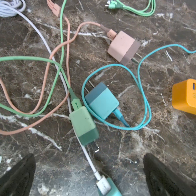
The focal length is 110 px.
Distance the end effector must still advance to draw level with the green charger at (84, 124)?
approximately 2.1 inches
how much to nudge the hand left or right for the green charger at (84, 124)
0.2 inches left
